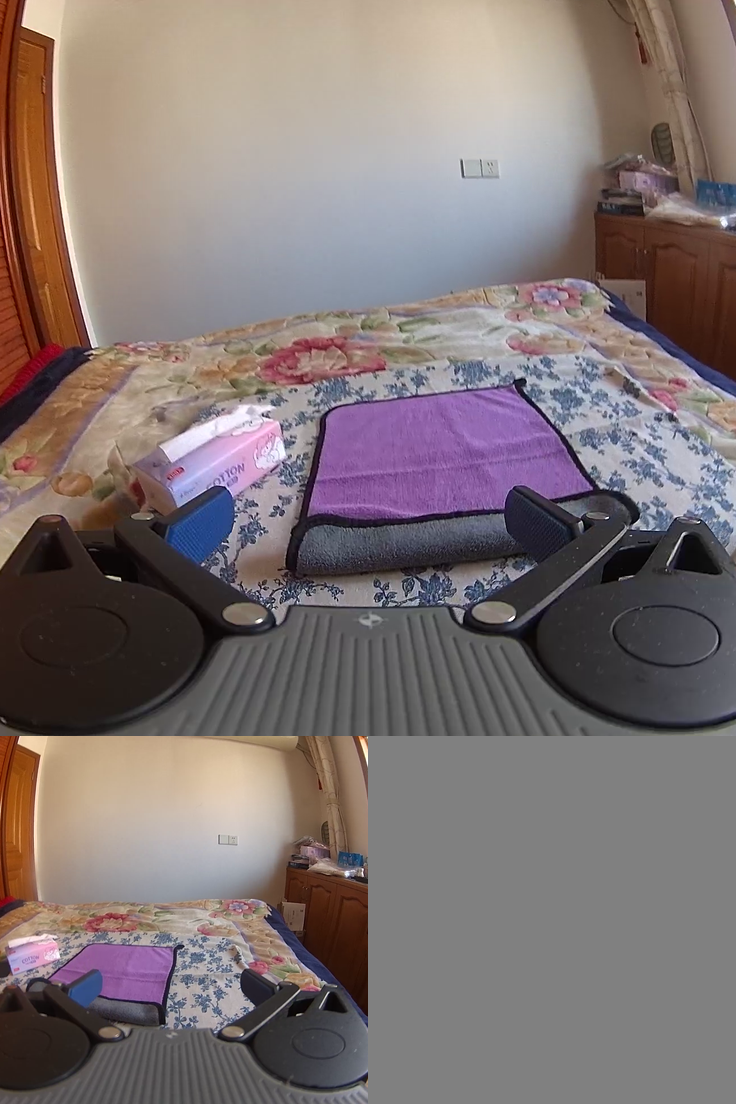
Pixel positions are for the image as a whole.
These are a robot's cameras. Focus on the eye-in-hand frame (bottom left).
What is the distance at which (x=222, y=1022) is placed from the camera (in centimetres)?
33.4

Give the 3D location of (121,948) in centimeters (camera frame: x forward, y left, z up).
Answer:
(62.0, 19.1, -8.7)

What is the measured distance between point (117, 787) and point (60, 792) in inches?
25.81

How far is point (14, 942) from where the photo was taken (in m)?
0.409

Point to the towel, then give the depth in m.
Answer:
(129, 968), 0.505 m

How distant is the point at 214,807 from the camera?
5.504 ft

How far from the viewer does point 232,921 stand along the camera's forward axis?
0.945 meters

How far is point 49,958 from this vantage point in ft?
1.608

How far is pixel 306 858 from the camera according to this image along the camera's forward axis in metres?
1.513

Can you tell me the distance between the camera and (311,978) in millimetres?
503

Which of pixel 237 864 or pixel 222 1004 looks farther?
pixel 237 864

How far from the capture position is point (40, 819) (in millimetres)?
1654

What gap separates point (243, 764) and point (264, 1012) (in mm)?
2172

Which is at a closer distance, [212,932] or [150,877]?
[212,932]

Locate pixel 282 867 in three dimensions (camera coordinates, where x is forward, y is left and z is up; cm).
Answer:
(181.4, -95.2, 49.9)

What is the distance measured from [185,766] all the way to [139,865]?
3.428 ft

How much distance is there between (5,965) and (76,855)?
5.412ft

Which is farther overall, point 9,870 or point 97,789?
point 97,789
